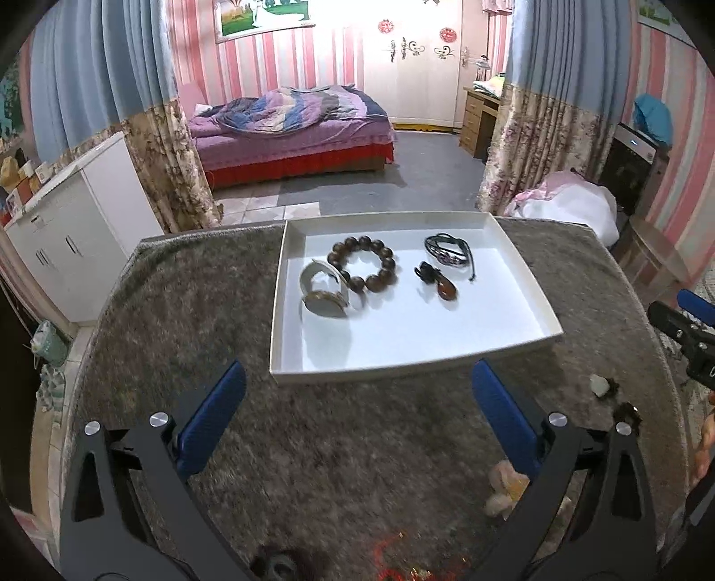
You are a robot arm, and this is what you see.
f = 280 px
For the amber pendant at (440, 284) versus the bed at (290, 129), closer to the camera is the amber pendant.
The camera is separated from pixel (261, 191) by 202.9 centimeters.
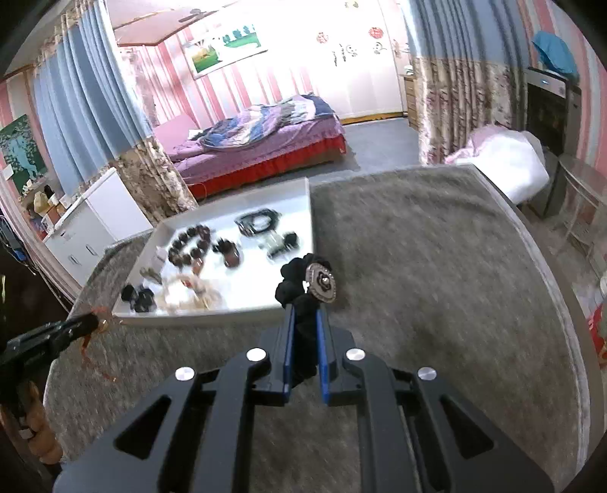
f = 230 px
For the grey cloth at (436, 284) versus the round metal charm at (323, 283), closer to the camera is the round metal charm.
The camera is separated from pixel (287, 197) by 40.0 centimeters.
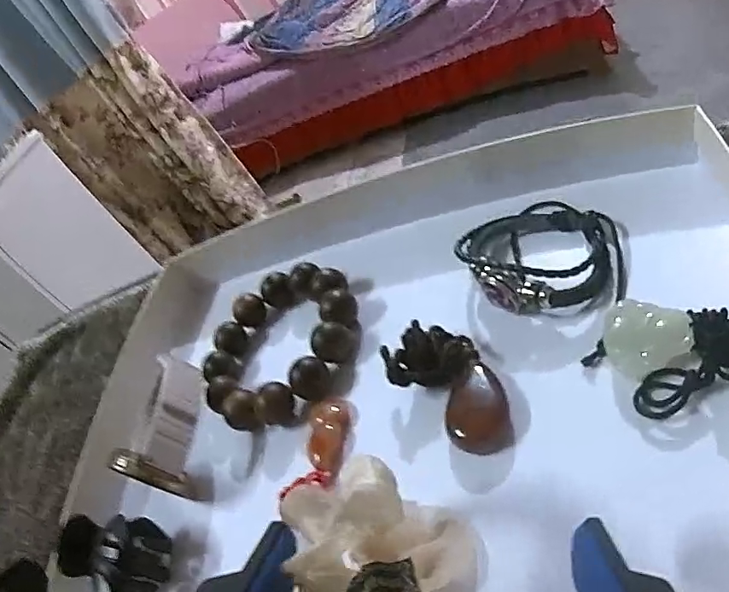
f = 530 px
For pixel (187, 39) versus the cream scrunchie at (388, 588), closer to the camera is the cream scrunchie at (388, 588).
The camera is separated from pixel (387, 402) by 21.4 centimeters.
